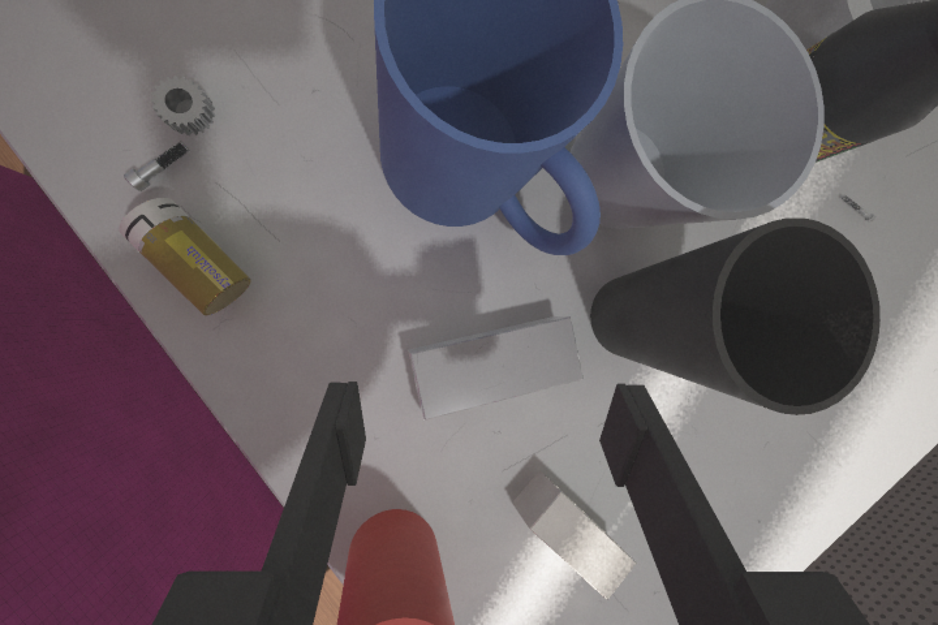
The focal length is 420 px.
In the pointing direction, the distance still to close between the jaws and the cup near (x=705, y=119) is 5.9 inches.
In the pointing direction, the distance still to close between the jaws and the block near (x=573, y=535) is 1.1 inches.
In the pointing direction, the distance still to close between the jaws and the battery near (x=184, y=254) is 3.3 inches.
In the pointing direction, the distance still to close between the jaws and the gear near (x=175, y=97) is 5.6 inches.
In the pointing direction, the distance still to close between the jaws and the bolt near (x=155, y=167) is 4.7 inches.
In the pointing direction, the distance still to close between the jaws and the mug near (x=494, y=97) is 6.5 inches.
